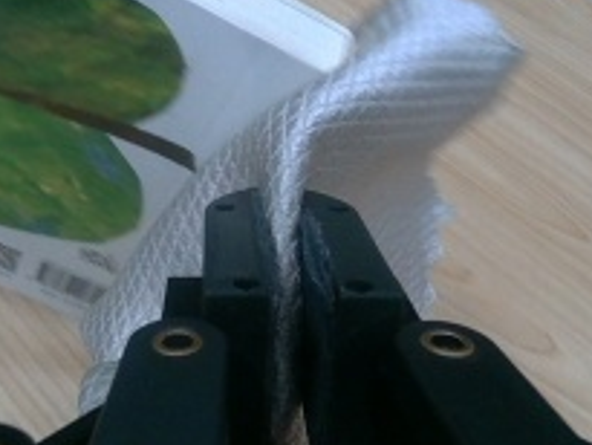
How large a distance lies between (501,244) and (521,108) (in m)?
0.096

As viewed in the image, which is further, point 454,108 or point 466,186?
point 466,186

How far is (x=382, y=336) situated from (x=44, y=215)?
0.116 metres

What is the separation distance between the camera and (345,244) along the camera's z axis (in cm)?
8.9

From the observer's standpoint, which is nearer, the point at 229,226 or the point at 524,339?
the point at 229,226

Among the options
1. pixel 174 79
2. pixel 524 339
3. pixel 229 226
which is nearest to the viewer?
pixel 229 226

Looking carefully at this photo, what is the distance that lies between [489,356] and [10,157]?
0.407ft

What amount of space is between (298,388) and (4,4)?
0.312 ft

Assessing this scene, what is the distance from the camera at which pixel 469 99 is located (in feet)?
0.452

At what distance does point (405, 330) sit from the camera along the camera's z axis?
0.250 ft

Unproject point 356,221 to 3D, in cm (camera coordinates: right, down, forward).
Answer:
(0.9, 0.0, 9.7)

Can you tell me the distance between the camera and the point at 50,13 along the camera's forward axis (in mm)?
121

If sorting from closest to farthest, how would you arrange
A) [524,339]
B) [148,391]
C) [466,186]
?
[148,391] → [524,339] → [466,186]

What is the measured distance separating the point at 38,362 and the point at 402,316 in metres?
0.172

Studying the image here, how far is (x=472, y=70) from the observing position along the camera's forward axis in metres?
0.130

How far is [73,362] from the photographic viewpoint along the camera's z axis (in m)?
0.214

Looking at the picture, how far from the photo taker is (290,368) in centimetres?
8.9

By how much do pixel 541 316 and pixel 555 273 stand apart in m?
0.026

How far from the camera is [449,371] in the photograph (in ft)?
0.227

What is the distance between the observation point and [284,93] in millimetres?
117

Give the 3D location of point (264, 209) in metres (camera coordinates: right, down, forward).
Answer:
(-0.005, -0.002, 0.100)

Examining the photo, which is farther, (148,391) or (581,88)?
(581,88)

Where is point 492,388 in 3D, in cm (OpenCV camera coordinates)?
(2.0, 1.7, 6.7)
